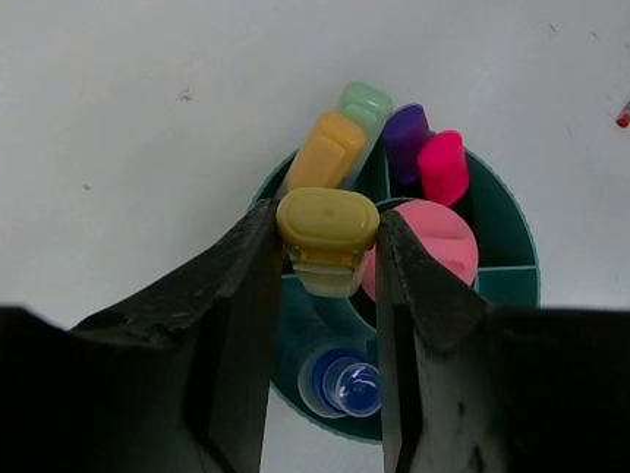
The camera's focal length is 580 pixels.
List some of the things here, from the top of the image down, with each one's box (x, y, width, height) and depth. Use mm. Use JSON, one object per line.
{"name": "light green highlighter", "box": [337, 82, 56, 105], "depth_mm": 252}
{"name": "purple marker", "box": [381, 104, 50, 94], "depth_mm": 272}
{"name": "pink round lid", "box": [418, 130, 52, 76], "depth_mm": 268}
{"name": "green round organizer", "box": [253, 145, 286, 299], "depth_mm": 286}
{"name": "pink round lid", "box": [362, 199, 117, 101], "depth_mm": 215}
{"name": "clear blue bottle", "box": [278, 300, 103, 119], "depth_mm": 222}

